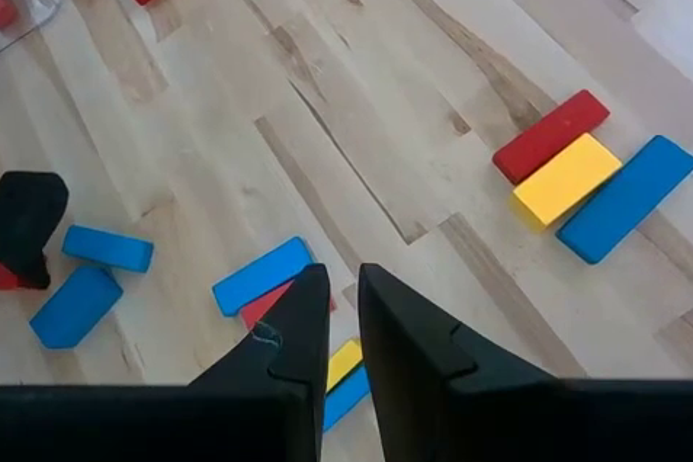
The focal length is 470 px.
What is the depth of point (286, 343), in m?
0.068
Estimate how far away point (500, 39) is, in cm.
35.6
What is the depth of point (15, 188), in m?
0.322
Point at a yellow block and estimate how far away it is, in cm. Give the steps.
Pixel: (586, 164)
Opposite edges: (520, 216), (605, 148)
Apparent span = √((605 - 520)² + (216 - 148)²) = 109 px
Actual span ≈ 6.5 cm
Distance = focal length × actual span / apparent span = 470 × 6.5 / 109 = 28.0 cm
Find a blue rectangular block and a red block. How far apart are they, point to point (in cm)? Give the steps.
Blue rectangular block: pixel (278, 266), depth ≈ 33.9 cm
Red block: pixel (581, 114), depth ≈ 31.5 cm
Offset in the image plane ≈ 23.1 cm
Depth offset = 33.9 - 31.5 = 2.4 cm
Straight-line distance = √(offset in the image plane² + depth offset²) = √(23.1² + 2.4²) = 23.2 cm
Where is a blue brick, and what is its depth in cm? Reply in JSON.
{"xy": [121, 252], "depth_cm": 37.5}
